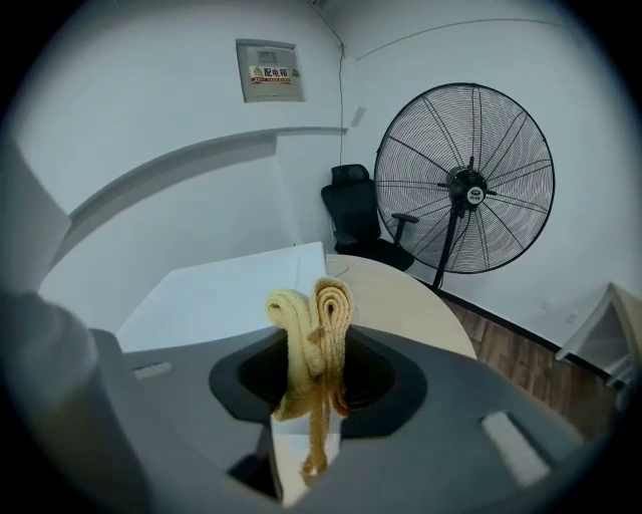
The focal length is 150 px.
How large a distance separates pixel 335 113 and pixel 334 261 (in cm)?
123.1

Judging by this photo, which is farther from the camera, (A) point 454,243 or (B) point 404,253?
(B) point 404,253

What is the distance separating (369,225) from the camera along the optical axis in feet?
4.427

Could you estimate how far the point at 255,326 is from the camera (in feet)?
0.553

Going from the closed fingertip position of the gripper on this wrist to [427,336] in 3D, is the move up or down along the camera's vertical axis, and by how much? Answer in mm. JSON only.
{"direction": "down", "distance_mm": 177}

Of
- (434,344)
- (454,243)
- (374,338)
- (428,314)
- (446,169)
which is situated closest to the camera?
(374,338)

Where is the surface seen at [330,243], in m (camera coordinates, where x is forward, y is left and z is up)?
(1.486, -0.094, 0.098)

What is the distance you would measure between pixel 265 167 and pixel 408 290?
1.181 m

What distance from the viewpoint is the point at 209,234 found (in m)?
0.935

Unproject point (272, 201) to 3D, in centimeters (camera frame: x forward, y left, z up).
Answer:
(113.2, 38.1, 41.0)

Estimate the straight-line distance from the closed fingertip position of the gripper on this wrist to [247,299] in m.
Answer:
0.151

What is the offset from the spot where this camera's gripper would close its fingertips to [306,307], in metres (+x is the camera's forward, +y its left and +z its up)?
(-0.013, 0.002, 0.019)

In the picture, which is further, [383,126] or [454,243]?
[383,126]

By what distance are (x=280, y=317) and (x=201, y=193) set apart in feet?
3.759

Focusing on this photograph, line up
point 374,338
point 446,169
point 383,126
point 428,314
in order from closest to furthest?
point 374,338, point 428,314, point 446,169, point 383,126

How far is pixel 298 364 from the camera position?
0.078 metres

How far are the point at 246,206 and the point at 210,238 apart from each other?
0.350 m

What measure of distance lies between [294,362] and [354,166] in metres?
1.412

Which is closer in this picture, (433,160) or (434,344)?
(434,344)

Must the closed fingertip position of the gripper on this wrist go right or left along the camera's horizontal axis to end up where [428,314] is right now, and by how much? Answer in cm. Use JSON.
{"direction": "right", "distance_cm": 34.0}

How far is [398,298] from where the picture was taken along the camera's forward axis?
0.472m

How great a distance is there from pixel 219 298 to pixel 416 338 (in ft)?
1.556

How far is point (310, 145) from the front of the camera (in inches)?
40.92

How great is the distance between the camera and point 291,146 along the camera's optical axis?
96.9 centimetres

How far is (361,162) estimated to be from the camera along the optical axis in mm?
1282

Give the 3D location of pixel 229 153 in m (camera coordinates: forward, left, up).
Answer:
(0.831, 0.621, 0.681)

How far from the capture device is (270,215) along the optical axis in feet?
3.812
